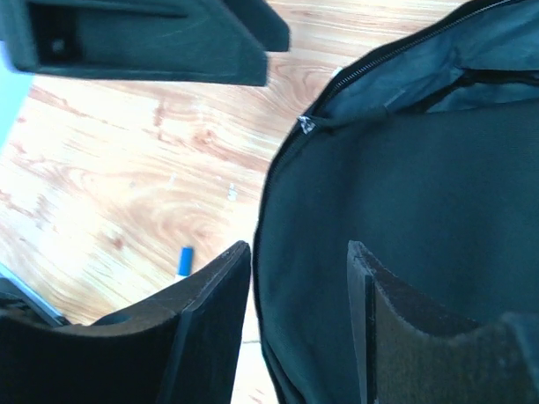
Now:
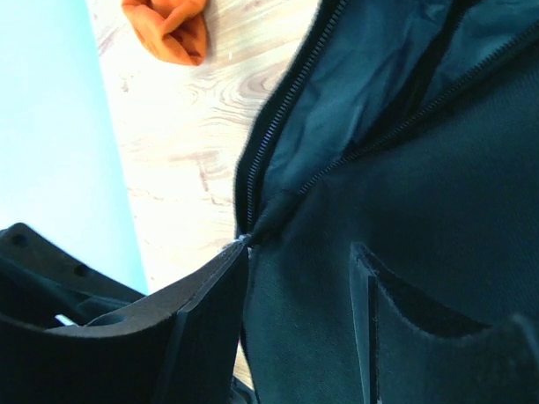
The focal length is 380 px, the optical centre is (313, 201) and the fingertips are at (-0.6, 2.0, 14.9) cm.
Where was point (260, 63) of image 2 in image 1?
[303, 56]
